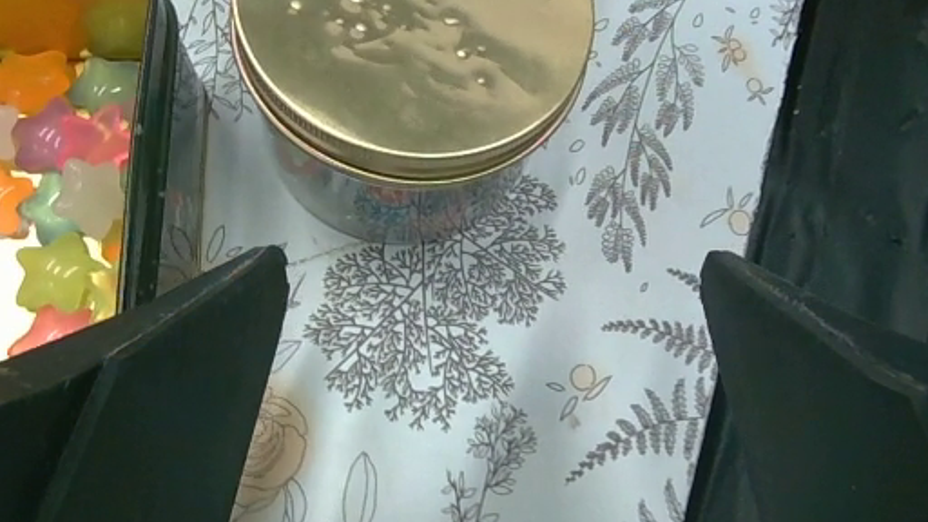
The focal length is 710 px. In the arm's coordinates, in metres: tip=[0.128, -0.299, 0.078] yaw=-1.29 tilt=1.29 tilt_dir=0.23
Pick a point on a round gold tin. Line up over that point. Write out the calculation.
Round gold tin: at (415, 15)
Where the gripper would land: (458, 324)
Error right in the picture ≈ -0.020 m
Error up in the picture ≈ 0.053 m
Picture right, in the arm's axes = (cos(yaw), sin(yaw)) = (cos(-1.29), sin(-1.29)) = (0.277, -0.961)
Picture up, in the arm's axes = (-sin(yaw), cos(yaw)) = (0.961, 0.277)
Move = error right × picture right + error up × picture up = -0.020 × (0.277, -0.961) + 0.053 × (0.961, 0.277) = (0.045, 0.034) m
Target = tip + move = (0.128, -0.299) + (0.045, 0.034) = (0.173, -0.265) m
Length of the move = √(0.045² + 0.034²) = 0.056 m
Lined up already (within 0.02 m)? 0.056 ≥ 0.02, so no
